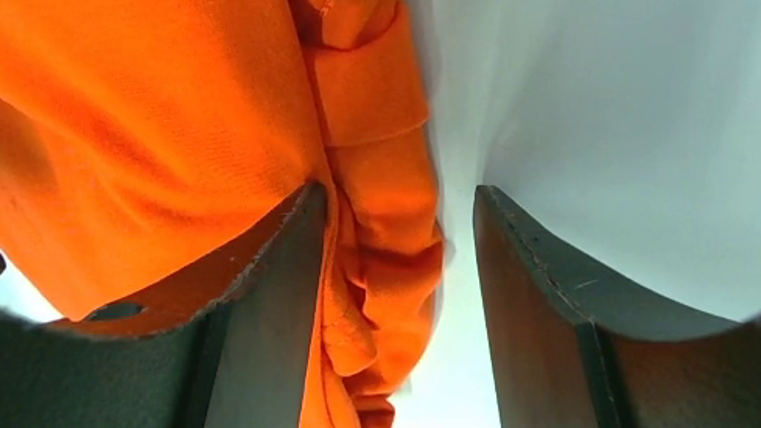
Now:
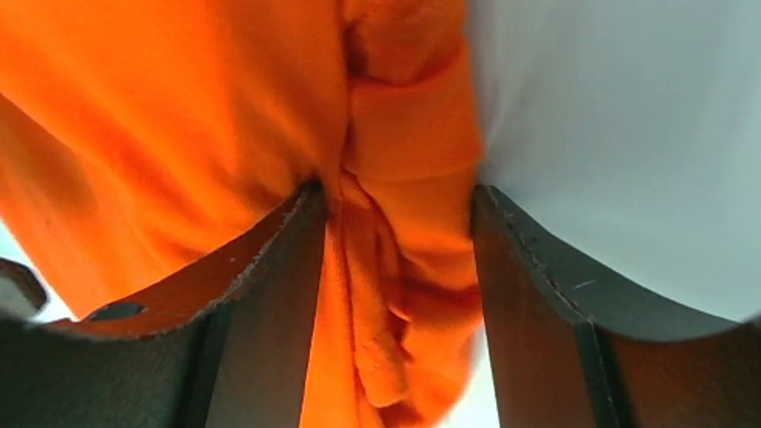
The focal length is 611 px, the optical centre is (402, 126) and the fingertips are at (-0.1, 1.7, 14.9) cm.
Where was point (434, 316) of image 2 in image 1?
[391, 281]
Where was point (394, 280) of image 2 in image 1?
[352, 249]
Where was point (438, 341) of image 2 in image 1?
[396, 305]
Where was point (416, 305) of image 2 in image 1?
[372, 272]
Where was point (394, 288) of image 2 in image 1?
[352, 257]
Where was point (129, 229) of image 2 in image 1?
[98, 199]
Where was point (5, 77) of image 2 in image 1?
out of view
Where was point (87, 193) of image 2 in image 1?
[50, 169]
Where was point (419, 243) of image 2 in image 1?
[372, 207]
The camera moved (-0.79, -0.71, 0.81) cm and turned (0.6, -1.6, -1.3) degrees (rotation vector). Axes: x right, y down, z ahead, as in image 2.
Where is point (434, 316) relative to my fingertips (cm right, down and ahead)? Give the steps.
Match in image 1: (391, 281)
Lens distortion: small
Corrected for the turn = (391, 281) rotated by (-0.6, 1.6, 1.3) degrees = (404, 288)
Shift in x = 404 - 434 = -30 px
Pixels from centre = 404 - 402 = 2 px
Depth = (focal length · move right - pixels from centre · move ahead) / shift = (611 · (-0.79) - 2 · 0.81) / (-30) = (-482.69 - 1.62) / (-30) = -484.31 / (-30) = 16.1 cm
Right of the camera = (x - centre x) · depth / focal length = (434 - 402) · 16.1 / 611 = 0.8 cm
Down from the camera = (y - centre y) · depth / focal length = (316 - 126) · 16.1 / 611 = 5.0 cm
From the fingertips = (right, down, depth) - fingertips = (0.8, 5.0, 16.1) - (-0.1, 1.7, 14.9) = (0.9, 3.3, 1.2) cm
Would closing now pinch that exact spot? no
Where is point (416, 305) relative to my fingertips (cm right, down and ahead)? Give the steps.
Match in image 1: (372, 272)
Lens distortion: small
Corrected for the turn = (372, 272) rotated by (-0.6, 1.6, 1.3) degrees = (386, 278)
Shift in x = 386 - 416 = -30 px
Pixels from centre = 386 - 402 = -16 px
Depth = (focal length · move right - pixels from centre · move ahead) / shift = (611 · (-0.79) - (-16) · 0.81) / (-30) = (-482.69 - (-12.96)) / (-30) = -469.73 / (-30) = 15.7 cm
Right of the camera = (x - centre x) · depth / focal length = (416 - 402) · 15.7 / 611 = 0.4 cm
Down from the camera = (y - centre y) · depth / focal length = (305 - 126) · 15.7 / 611 = 4.6 cm
From the fingertips = (right, down, depth) - fingertips = (0.4, 4.6, 15.7) - (-0.1, 1.7, 14.9) = (0.5, 2.9, 0.8) cm
Would closing now pinch that exact spot? no
